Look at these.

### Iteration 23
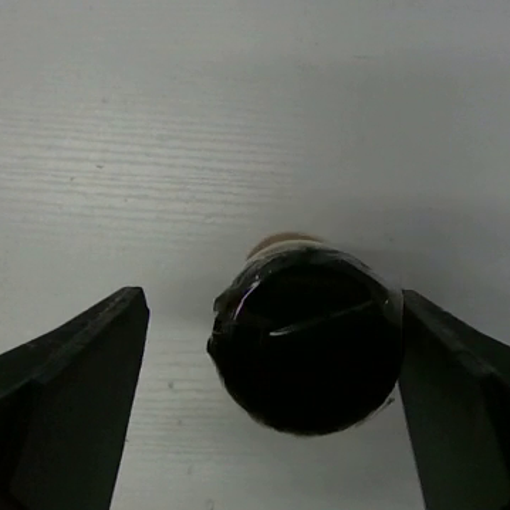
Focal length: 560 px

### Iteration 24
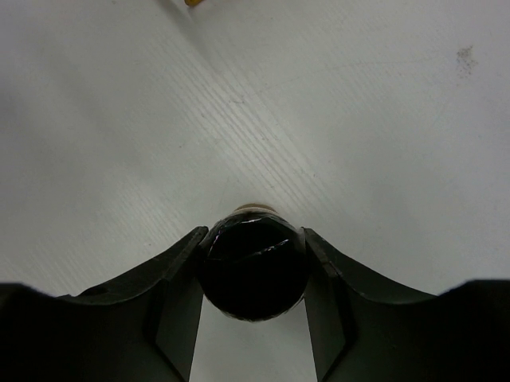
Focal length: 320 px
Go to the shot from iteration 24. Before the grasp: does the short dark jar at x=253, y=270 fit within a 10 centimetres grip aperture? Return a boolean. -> True
